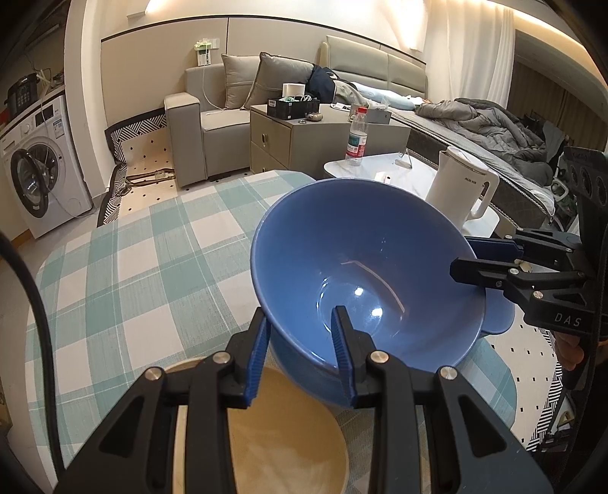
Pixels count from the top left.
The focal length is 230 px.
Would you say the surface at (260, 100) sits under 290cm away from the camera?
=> yes
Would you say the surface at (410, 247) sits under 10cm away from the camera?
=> no
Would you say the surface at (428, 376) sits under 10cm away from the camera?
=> yes
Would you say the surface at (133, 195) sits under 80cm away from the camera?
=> no
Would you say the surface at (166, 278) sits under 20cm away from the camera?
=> no
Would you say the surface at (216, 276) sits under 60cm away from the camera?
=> yes
